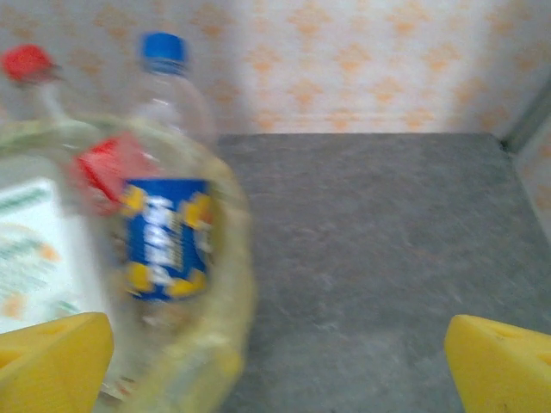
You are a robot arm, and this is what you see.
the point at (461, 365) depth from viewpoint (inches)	3
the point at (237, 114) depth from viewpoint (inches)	25
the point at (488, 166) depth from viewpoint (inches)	24
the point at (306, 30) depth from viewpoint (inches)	20
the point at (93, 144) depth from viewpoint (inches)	9
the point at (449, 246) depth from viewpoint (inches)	21
